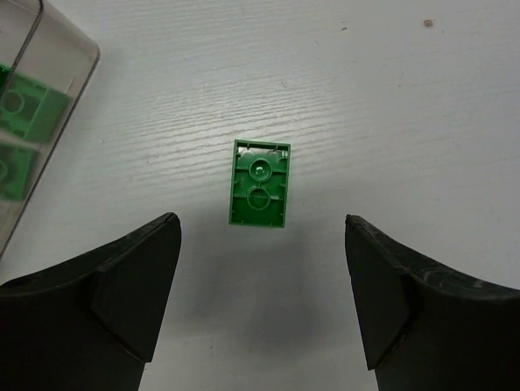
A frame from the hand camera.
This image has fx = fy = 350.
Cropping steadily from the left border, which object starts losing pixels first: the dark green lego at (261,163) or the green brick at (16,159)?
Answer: the green brick
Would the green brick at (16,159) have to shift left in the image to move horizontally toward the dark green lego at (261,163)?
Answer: no
